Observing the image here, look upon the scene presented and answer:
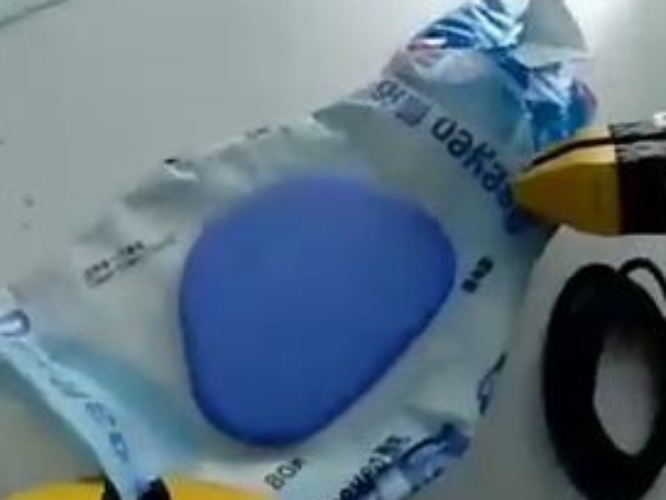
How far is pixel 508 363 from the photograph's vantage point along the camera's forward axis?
8.46 inches

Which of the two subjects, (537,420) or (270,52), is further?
(270,52)

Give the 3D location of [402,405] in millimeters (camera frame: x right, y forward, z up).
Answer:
(25, 168, -51)

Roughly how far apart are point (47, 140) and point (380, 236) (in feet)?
0.492

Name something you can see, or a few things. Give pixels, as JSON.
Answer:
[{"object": "black coiled cable", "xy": [620, 383]}]

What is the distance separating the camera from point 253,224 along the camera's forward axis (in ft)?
0.552

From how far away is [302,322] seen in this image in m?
0.161

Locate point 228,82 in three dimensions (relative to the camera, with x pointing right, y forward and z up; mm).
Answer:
(-48, 240, 82)

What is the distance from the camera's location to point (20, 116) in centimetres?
20.4

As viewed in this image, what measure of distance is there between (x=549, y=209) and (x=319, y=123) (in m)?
0.096

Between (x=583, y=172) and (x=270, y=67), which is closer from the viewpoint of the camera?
(x=583, y=172)

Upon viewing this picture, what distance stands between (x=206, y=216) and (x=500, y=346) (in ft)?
0.395

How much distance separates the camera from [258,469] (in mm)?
141

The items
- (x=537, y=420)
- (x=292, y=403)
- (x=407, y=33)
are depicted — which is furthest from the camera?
(x=407, y=33)

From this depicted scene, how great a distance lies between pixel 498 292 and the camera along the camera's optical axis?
0.199 meters

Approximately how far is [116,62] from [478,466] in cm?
24.9

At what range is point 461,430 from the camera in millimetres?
175

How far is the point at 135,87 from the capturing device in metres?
0.226
